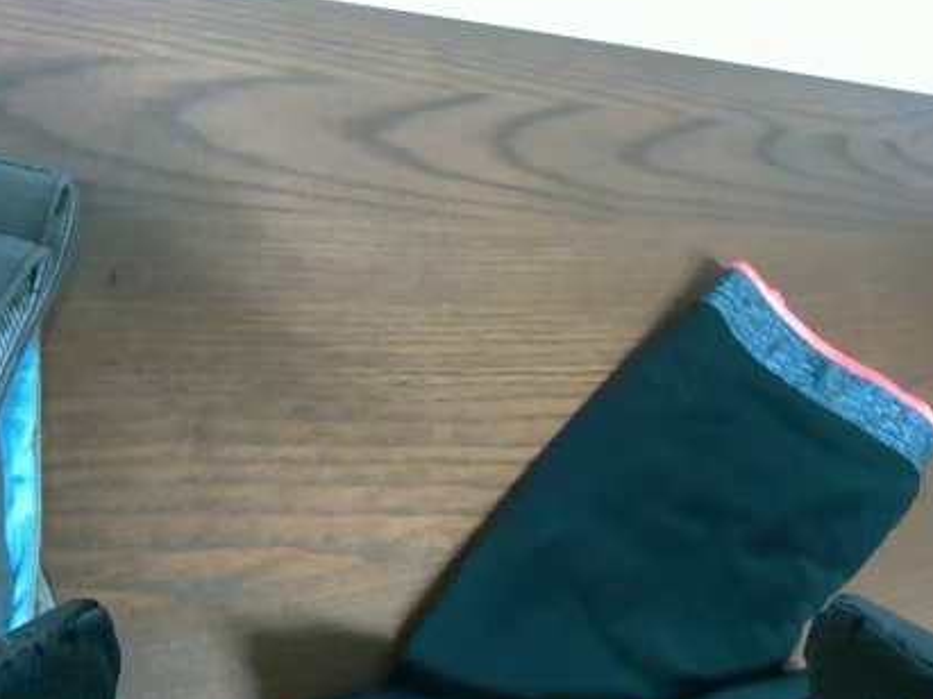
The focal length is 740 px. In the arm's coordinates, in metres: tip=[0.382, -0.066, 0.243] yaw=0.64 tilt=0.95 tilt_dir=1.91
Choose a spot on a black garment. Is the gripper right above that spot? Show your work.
Black garment: at (711, 498)
Where the gripper would land: (227, 689)
Error right in the image ~ 0.259 m
Error up in the image ~ 0.109 m
Image right, in the arm's axes = (cos(yaw), sin(yaw)) = (cos(0.64), sin(0.64)) = (0.802, 0.597)
Image up, in the arm's axes = (-sin(yaw), cos(yaw)) = (-0.597, 0.802)
Move = error right * image right + error up * image up = 0.259 * (0.802, 0.597) + 0.109 * (-0.597, 0.802) = (0.143, 0.242) m
New position = tip + move = (0.382, -0.066) + (0.143, 0.242) = (0.525, 0.176) m
Distance to move = sqrt(0.143**2 + 0.242**2) = 0.281 m
Lined up (within 0.02 m)? 0.281 >= 0.02, so no
